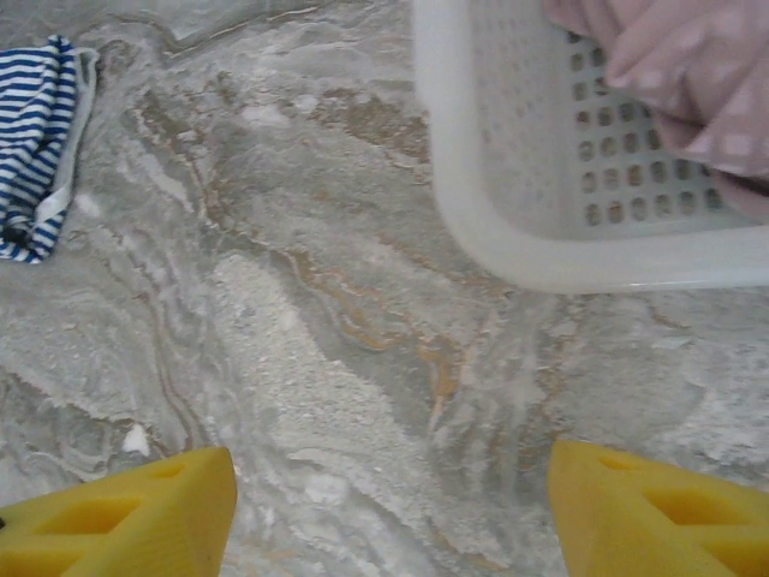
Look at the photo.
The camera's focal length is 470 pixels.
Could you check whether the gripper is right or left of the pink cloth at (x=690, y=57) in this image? left
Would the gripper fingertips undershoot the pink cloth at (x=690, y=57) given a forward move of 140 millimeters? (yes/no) no
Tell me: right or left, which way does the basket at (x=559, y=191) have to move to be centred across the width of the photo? left
